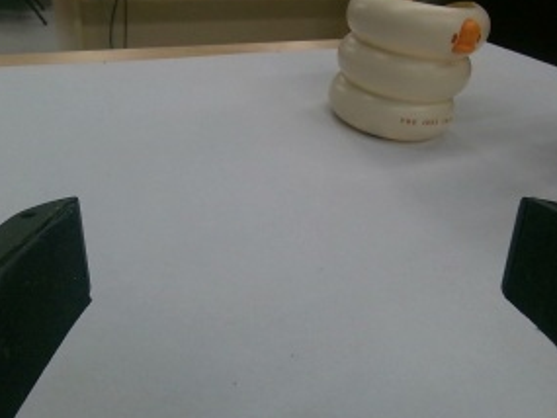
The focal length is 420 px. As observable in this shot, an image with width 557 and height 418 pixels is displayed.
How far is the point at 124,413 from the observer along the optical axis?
137mm

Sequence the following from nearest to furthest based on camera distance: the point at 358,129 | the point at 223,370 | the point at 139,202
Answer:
1. the point at 223,370
2. the point at 139,202
3. the point at 358,129

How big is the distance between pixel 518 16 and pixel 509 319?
0.961 meters

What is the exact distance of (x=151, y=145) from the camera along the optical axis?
0.276 metres

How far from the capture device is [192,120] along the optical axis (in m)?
0.316

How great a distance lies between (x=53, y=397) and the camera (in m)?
0.136

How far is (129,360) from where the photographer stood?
0.152 meters

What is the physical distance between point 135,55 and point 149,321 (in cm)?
39.1

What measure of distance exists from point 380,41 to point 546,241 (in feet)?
0.810

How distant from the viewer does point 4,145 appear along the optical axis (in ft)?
0.813

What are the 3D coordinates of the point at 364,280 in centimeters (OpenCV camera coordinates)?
(4.0, 3.4, 20.6)

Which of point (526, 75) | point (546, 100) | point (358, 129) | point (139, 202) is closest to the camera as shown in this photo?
point (139, 202)

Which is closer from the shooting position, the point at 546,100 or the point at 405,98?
the point at 405,98

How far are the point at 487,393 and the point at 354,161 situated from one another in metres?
0.172

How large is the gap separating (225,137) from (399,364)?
0.629 ft

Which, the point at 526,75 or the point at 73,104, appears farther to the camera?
the point at 526,75

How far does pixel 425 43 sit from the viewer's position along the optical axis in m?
0.290

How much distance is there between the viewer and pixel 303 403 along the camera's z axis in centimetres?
15.1

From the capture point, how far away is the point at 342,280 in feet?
0.669

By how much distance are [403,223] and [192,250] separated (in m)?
0.123

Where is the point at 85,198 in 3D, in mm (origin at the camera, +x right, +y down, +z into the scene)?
(-104, -6, 221)

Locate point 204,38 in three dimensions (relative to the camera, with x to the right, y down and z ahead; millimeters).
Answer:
(-280, -642, 1561)

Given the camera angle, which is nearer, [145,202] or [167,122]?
[145,202]
